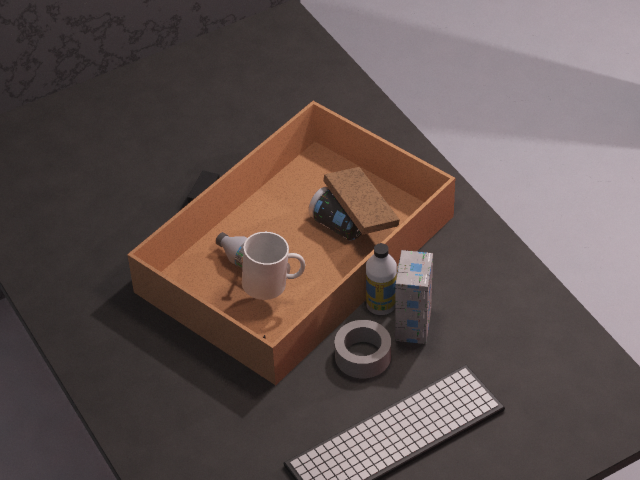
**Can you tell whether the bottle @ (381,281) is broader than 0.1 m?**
no

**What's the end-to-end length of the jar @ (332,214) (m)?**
about 0.12 m

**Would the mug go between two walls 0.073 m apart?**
no

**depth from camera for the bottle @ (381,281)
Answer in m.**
about 3.32 m

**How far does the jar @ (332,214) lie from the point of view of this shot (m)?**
about 3.50 m

